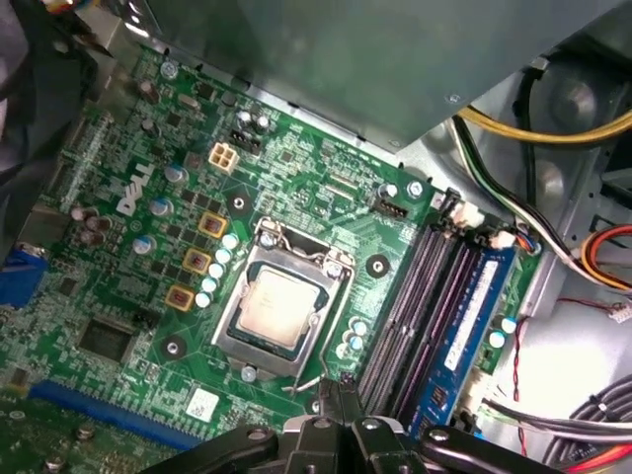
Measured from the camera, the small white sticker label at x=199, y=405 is 0.185 m away.
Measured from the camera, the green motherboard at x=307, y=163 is 0.194 m away.
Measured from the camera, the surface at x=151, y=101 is 0.181 m away.
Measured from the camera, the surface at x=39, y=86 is 0.118 m away.
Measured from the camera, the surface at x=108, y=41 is 0.157 m away.
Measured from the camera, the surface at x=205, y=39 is 0.170 m away.
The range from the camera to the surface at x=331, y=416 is 0.119 m.
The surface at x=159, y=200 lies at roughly 0.178 m from the camera.
